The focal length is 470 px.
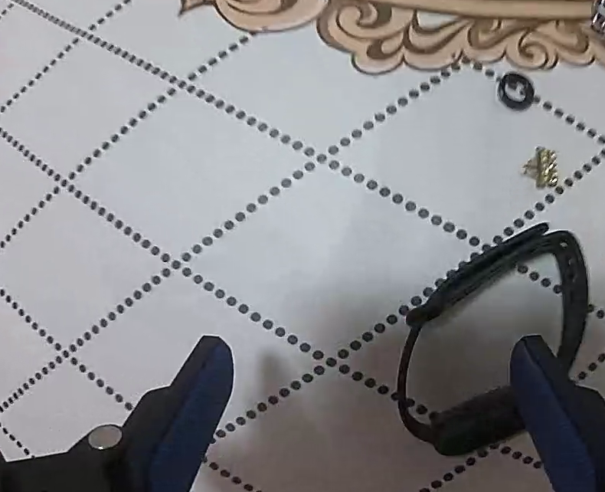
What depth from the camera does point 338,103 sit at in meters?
0.158

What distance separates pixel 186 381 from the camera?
0.326ft

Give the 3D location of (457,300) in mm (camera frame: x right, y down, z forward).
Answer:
(48, 18, 142)

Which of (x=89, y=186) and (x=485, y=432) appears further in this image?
(x=89, y=186)

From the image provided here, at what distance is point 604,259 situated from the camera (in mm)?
138

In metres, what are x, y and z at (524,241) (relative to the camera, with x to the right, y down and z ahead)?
(0.071, -0.001, 0.139)

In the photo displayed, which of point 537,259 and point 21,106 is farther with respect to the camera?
point 21,106

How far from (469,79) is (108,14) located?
0.511ft

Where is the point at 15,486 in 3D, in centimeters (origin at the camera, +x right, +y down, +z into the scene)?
(-5.5, 4.5, 6.7)

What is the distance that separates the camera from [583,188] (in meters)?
0.141

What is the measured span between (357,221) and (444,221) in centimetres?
2.9

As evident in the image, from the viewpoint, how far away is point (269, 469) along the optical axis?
0.498 feet

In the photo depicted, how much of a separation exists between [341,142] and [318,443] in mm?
102

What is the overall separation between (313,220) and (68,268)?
10.0 centimetres

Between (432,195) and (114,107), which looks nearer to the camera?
(432,195)

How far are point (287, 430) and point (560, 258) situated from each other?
10.9 centimetres

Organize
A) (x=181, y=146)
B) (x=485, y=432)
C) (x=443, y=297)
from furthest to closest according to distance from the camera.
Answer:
(x=181, y=146), (x=443, y=297), (x=485, y=432)

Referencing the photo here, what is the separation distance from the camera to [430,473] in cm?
14.3

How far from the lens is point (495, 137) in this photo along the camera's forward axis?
0.485ft

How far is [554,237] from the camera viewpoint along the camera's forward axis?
0.453ft

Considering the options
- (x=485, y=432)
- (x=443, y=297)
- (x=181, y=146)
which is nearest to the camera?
(x=485, y=432)

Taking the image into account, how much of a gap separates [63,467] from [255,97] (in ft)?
0.437

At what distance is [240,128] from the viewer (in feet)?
0.534
